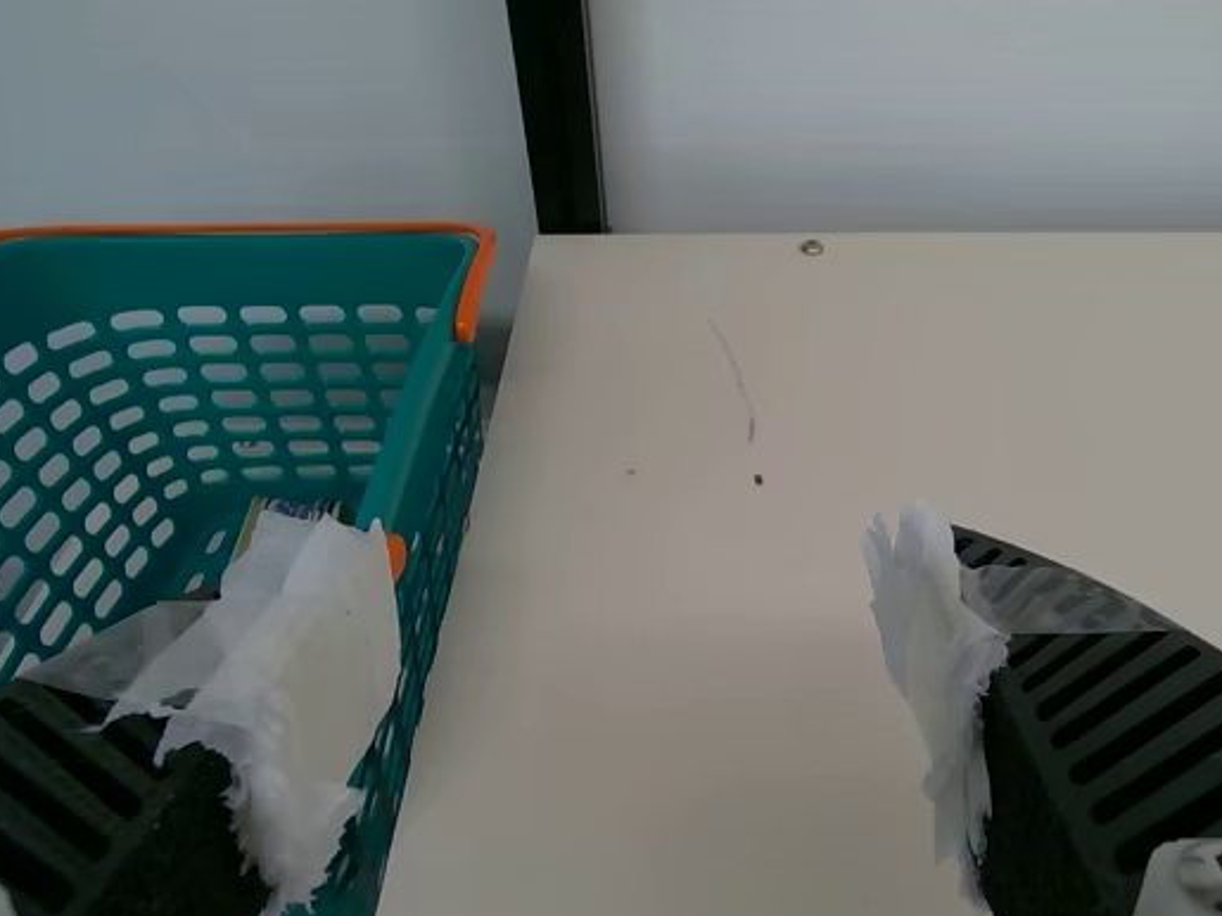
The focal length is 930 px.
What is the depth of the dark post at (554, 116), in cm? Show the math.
True size ≈ 4.3 cm
Opposite edges: (524, 120), (597, 112)
Size in pixels = √((597 - 524)² + (120 - 112)²) = 73 px
Distance from the camera = focal length · true size / size in pixels = 930 · 4.3 / 73 = 54.8 cm
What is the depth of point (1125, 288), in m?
0.54
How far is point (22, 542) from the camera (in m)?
0.47
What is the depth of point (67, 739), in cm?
8.7
